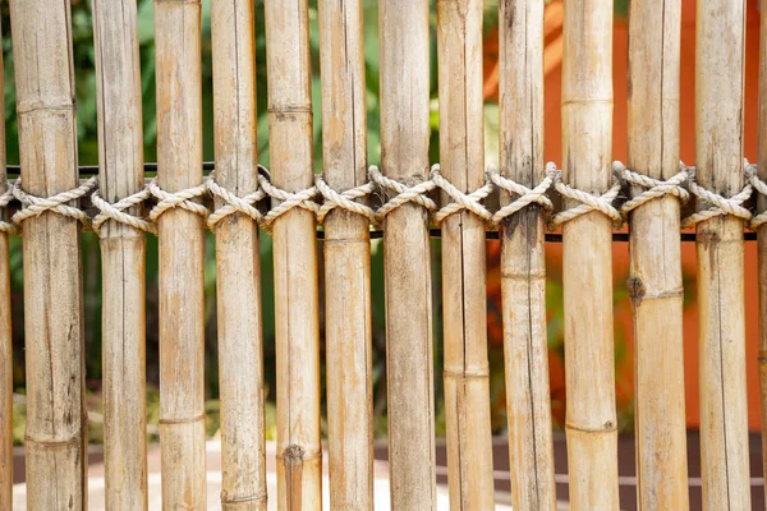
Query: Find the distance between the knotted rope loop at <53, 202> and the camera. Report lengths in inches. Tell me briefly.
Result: Depth: 45.3 in.
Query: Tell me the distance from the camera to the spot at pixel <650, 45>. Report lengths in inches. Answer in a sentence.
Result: It's 43.9 in away.
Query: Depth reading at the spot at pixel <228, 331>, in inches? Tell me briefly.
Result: About 45.3 in.
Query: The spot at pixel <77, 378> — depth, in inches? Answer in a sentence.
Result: The depth is 46.3 in.
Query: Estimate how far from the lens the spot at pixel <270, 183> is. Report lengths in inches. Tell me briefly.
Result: Somewhere near 45.4 in.
